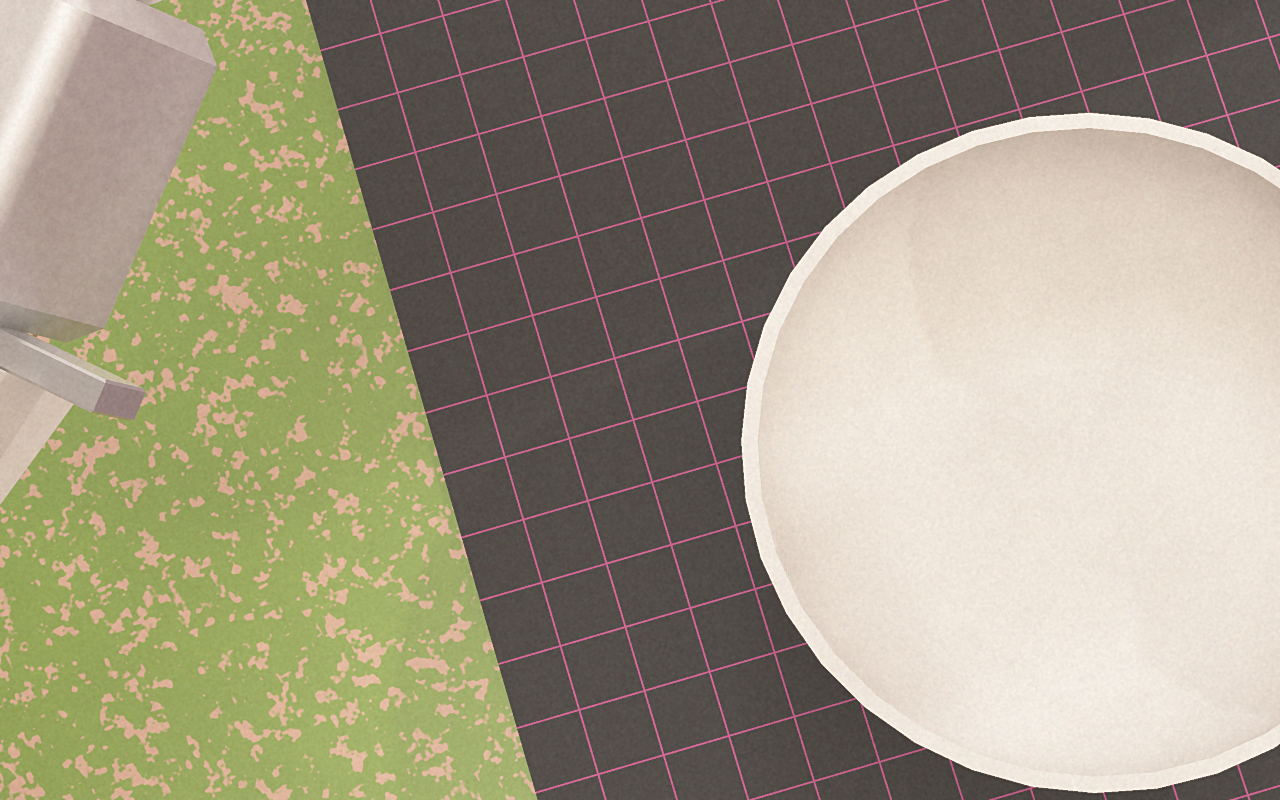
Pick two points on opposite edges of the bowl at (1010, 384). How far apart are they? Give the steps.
Physical span ~ 12.6 cm
Endpoints: (1010, 122), (1010, 780)
Span in the image = 780 - 122 = 658 px
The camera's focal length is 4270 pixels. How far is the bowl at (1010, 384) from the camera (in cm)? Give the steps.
Depth = focal length * physical span / span in the image = 4270 * 12.6 / 658 = 81.8 cm
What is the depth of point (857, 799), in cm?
81.6
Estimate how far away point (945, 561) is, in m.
0.823
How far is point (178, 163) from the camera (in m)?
0.852
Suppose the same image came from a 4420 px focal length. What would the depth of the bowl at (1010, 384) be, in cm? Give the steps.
Depth = focal length * physical span / span in the image = 4420 * 12.6 / 658 = 84.6 cm
